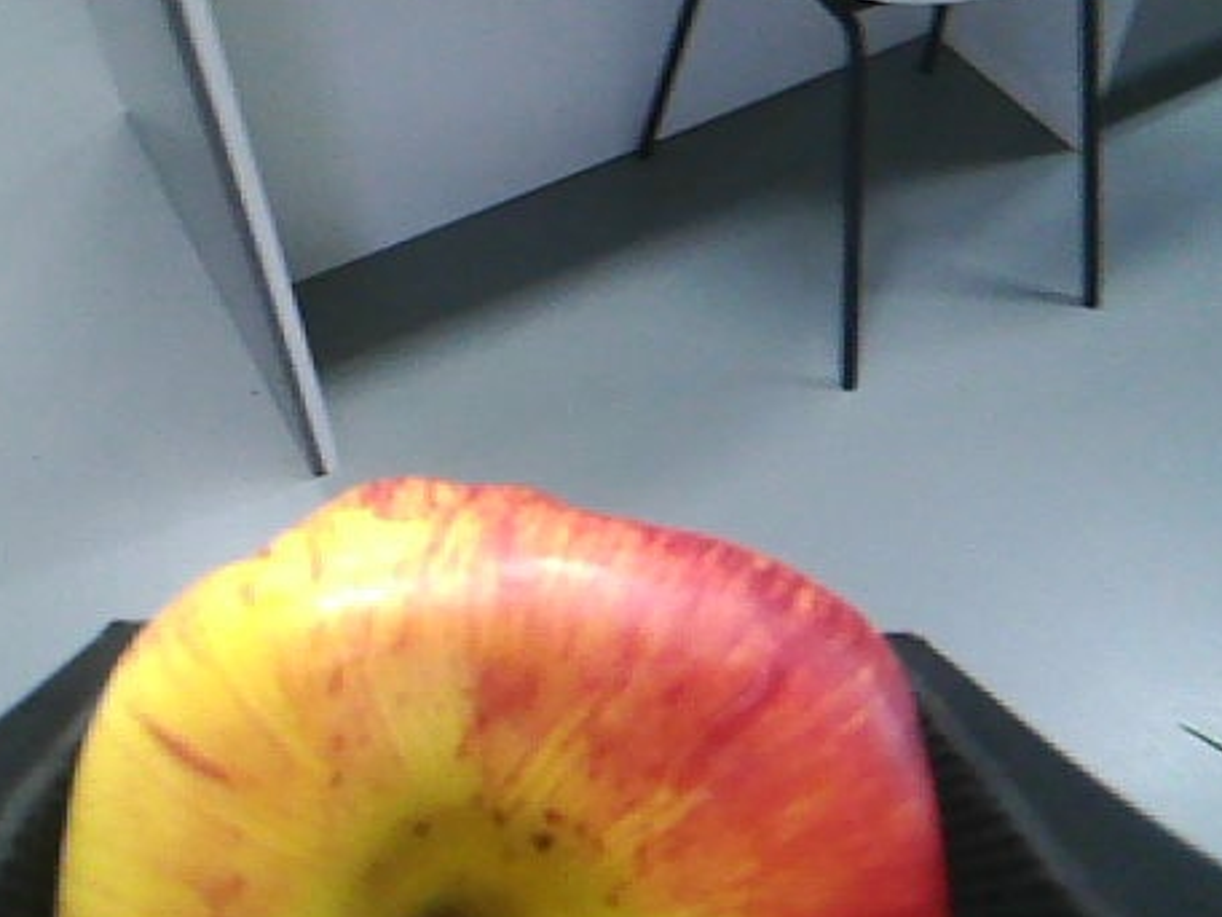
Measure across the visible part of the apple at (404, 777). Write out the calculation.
Physical size ≈ 5.9 cm
Endpoints: (76, 777), (928, 777)
Size in pixels = 928 - 76 = 852 px
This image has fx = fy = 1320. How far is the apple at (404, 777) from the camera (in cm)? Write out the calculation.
Depth = focal length × physical size / size in pixels = 1320 × 5.9 / 852 = 9.1 cm
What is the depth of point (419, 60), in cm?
163.2
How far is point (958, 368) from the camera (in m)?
1.660
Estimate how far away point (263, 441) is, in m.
1.634
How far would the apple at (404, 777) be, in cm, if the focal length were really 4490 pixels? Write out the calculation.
Depth = focal length × physical size / size in pixels = 4490 × 5.9 / 852 = 31.1 cm
